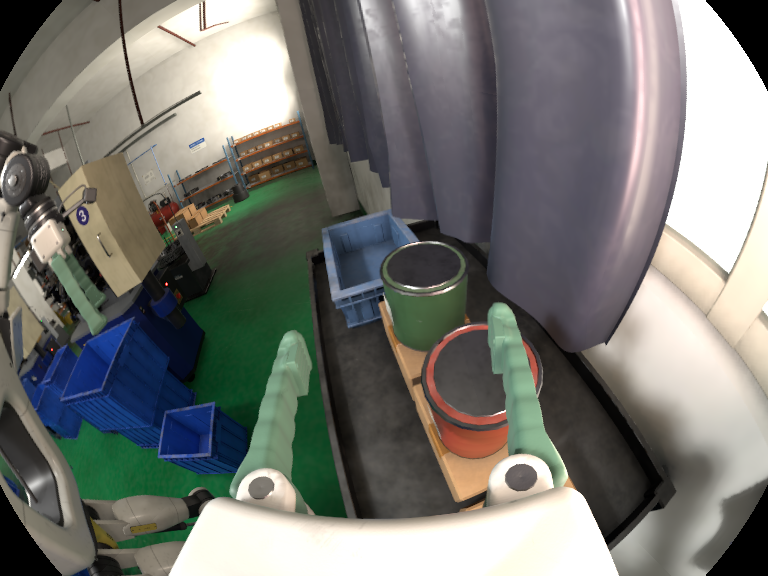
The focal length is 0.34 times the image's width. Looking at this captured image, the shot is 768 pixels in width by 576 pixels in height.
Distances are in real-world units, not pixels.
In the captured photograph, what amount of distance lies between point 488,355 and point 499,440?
7.9 cm

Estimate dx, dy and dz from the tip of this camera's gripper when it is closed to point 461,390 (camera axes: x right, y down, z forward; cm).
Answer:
(4.6, 3.7, -0.7)

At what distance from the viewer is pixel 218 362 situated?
5.466ft

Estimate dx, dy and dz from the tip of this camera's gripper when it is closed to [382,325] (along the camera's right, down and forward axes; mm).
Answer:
(-11, 39, 337)

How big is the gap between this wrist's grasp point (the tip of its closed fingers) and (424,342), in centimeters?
17.4

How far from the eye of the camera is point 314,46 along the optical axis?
115.7 cm

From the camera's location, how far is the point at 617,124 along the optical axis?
0.099m

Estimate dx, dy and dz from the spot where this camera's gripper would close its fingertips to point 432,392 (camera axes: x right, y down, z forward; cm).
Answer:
(2.6, 4.0, 0.0)

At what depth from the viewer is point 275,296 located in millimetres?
2163

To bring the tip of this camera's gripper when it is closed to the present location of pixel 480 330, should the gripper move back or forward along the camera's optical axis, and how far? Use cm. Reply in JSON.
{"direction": "forward", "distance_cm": 2.4}

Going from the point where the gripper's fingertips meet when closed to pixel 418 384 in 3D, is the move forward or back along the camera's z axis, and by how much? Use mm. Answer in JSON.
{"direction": "forward", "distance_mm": 143}

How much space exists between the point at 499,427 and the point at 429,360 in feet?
0.245

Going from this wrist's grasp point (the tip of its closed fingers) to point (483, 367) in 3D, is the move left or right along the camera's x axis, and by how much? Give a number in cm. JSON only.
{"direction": "right", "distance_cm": 6.4}

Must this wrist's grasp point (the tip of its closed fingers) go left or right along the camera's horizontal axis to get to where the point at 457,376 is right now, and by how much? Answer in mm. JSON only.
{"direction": "right", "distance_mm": 45}

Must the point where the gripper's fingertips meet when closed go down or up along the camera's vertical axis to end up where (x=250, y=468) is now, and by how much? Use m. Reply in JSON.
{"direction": "down", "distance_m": 0.029}

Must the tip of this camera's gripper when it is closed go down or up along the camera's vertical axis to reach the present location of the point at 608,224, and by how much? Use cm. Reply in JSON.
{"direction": "up", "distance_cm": 8.3}

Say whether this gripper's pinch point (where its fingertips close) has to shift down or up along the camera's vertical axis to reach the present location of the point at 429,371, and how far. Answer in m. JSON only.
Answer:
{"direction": "down", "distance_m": 0.028}

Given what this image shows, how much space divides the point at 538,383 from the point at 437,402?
73 mm

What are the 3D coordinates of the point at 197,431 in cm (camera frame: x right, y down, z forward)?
(-116.4, 89.6, 115.5)

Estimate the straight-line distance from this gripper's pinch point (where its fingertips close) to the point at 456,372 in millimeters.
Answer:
52
